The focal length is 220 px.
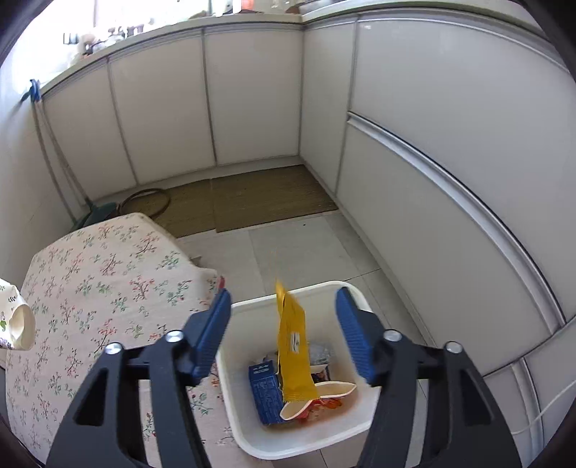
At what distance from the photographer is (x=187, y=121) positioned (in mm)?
780

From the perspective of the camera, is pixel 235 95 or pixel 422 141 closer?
pixel 422 141

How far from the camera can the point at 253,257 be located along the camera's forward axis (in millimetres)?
718

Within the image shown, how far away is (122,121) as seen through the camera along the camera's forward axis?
0.65m

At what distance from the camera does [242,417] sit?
0.22 m

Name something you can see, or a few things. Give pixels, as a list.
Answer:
- white bin (273, 442)

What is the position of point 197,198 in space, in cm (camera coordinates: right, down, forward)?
(-38.8, -17.9, 93.9)

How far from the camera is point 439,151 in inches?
12.70

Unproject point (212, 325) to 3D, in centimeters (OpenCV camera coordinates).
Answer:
(-3.0, 3.6, 8.4)

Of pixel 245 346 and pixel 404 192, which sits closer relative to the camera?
pixel 245 346

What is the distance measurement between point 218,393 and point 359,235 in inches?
27.15

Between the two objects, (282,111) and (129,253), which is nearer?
(129,253)

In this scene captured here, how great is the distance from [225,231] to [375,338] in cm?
77.0

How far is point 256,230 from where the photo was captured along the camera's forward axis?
805 mm

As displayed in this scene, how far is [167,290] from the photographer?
12.70 inches

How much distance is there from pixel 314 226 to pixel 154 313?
0.64 meters

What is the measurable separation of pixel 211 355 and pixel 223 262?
2.126 ft

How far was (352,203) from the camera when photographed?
69.6 cm
